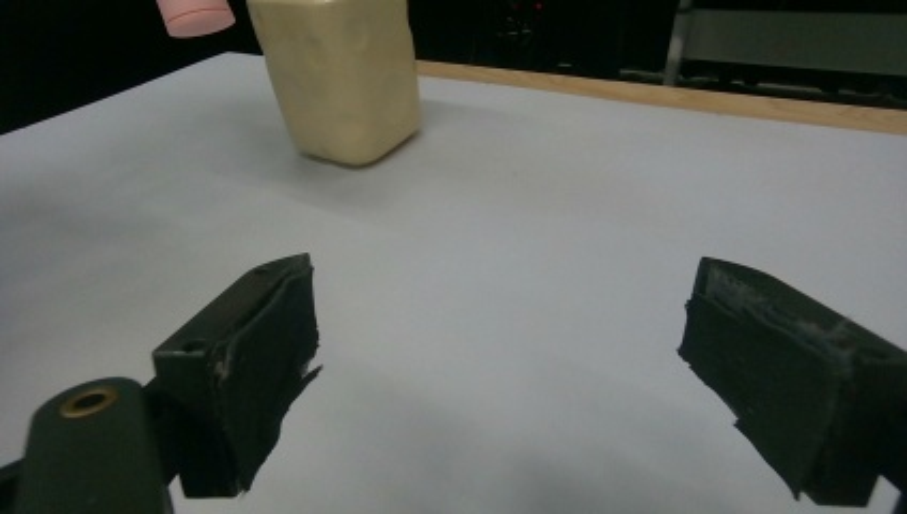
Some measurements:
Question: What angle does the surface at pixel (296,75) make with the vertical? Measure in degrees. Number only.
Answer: 0

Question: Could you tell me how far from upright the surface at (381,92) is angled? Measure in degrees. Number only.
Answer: 2

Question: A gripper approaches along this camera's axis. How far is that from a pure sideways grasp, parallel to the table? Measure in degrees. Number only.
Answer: 40

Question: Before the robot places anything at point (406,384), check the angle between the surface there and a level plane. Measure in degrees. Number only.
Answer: 0

